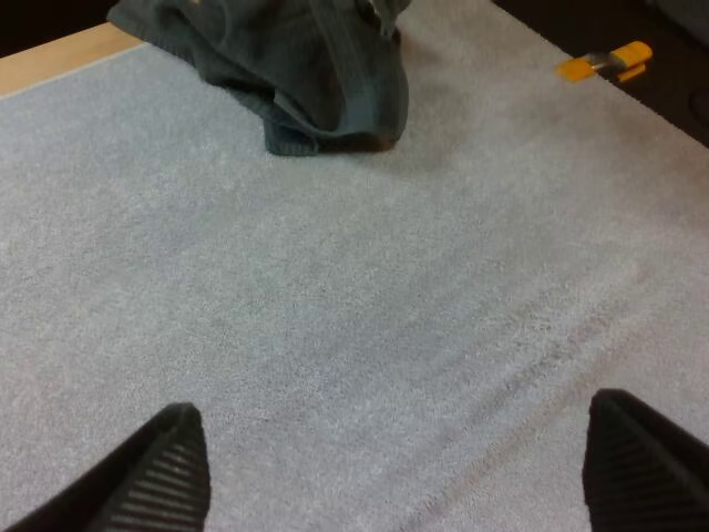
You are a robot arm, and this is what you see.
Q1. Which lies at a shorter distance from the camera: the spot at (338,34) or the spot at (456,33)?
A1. the spot at (338,34)

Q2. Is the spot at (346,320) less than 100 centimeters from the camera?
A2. yes

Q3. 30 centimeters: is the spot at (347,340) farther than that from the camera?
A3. yes

